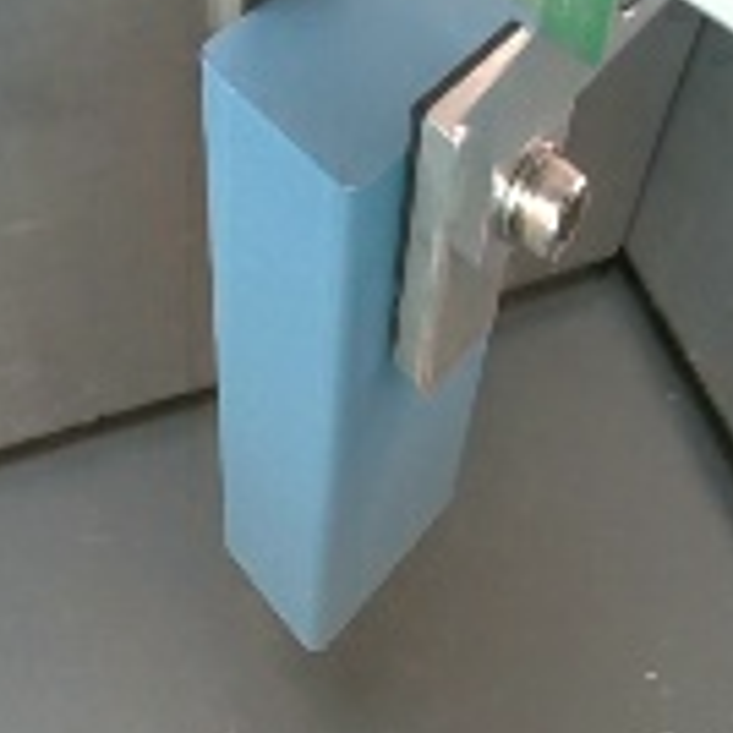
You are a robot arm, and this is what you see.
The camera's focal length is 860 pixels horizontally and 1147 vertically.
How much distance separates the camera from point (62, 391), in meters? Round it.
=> 0.27 metres
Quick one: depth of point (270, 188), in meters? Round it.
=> 0.13 metres
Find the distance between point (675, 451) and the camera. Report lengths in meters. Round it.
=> 0.29 metres
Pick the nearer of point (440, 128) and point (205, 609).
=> point (440, 128)
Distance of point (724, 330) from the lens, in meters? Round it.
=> 0.29 metres
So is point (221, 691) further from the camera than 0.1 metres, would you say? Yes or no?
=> yes
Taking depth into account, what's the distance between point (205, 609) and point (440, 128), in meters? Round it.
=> 0.17 metres
